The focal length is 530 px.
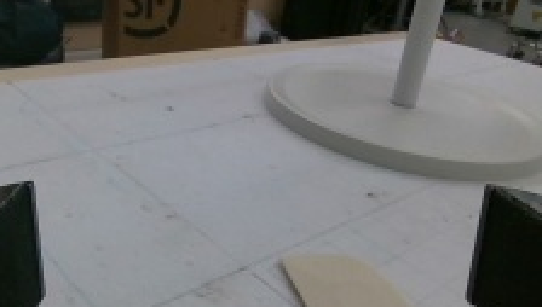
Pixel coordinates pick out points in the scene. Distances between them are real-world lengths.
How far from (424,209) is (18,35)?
40.75 inches

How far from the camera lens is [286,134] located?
0.370 m

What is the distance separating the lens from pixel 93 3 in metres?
2.263

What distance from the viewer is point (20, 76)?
39.4cm

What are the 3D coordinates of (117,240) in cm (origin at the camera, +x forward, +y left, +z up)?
(22.4, 6.8, -3.8)

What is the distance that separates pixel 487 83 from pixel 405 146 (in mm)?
291

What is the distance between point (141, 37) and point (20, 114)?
170.3 cm

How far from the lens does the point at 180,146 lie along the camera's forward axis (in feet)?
1.061

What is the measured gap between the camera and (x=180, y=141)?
0.331m

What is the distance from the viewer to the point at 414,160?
338 mm

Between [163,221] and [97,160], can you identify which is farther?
[97,160]

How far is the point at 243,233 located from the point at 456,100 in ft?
0.931

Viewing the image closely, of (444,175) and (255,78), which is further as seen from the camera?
(255,78)

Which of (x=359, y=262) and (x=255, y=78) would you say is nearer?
(x=359, y=262)

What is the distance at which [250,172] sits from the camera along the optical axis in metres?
0.307

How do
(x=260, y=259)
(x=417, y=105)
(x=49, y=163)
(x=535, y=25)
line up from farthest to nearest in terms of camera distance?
(x=535, y=25)
(x=417, y=105)
(x=49, y=163)
(x=260, y=259)

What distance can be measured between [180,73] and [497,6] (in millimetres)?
3884

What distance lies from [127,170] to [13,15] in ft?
3.224

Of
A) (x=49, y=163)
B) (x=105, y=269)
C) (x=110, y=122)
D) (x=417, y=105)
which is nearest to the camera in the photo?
(x=105, y=269)

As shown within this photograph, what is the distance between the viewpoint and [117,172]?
28.0 centimetres

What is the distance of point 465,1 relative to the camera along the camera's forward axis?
3.948 meters

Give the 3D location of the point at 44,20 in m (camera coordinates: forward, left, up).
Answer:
(1.120, 0.500, 0.294)

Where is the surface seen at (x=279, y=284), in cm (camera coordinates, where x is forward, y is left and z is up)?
(21.6, -0.3, -5.4)
